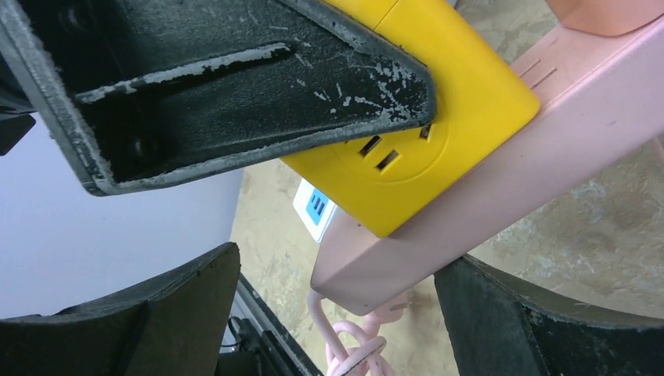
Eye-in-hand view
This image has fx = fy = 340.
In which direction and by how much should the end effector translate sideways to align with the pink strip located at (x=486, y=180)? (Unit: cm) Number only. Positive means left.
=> -4.4
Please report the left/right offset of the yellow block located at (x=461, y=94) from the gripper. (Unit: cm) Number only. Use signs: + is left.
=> -3.1
